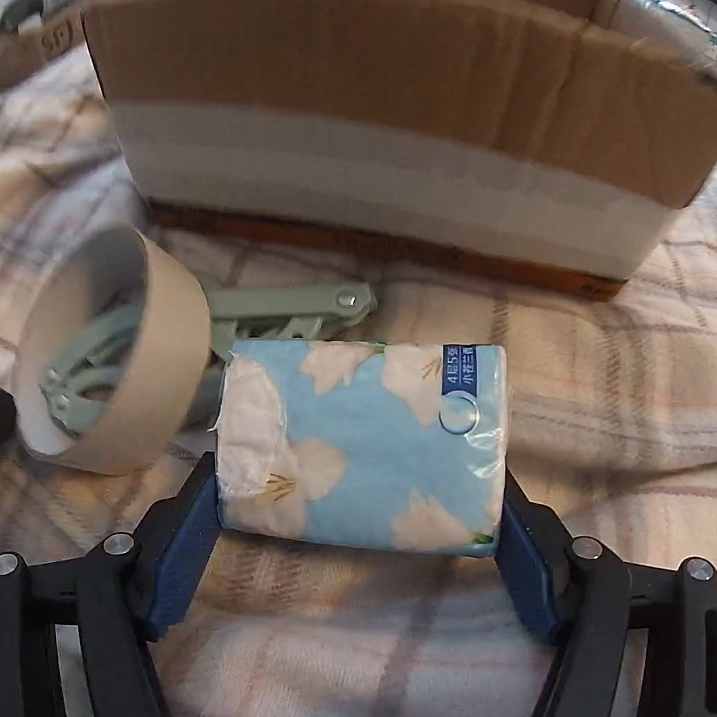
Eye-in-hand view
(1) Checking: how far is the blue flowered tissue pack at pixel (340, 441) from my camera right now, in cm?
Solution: 9.8 centimeters or so.
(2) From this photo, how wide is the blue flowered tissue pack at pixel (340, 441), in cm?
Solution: 5.0 centimeters, roughly.
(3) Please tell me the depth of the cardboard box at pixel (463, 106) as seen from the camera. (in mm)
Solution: I'd estimate 98 millimeters.
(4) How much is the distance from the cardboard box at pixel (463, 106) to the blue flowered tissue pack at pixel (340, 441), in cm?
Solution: About 9.3 centimeters, straight-line.
